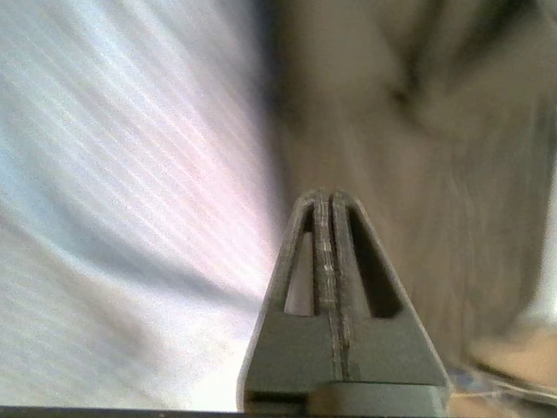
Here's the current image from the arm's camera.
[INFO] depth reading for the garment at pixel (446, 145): 32 cm
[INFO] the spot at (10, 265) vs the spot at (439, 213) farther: The spot at (439, 213)
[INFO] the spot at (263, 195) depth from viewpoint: 26 cm
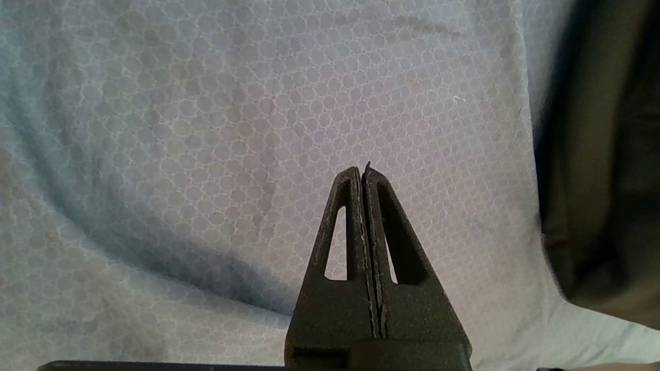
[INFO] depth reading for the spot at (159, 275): 14 cm
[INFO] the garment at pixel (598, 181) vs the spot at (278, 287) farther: The garment at pixel (598, 181)
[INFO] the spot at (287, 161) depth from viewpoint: 17 cm
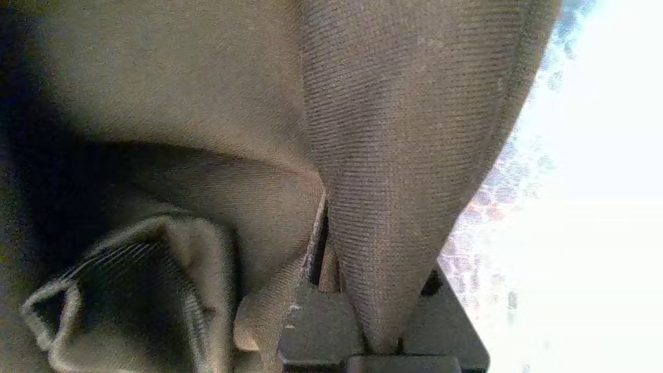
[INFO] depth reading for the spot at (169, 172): 15 cm
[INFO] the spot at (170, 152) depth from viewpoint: 14 cm
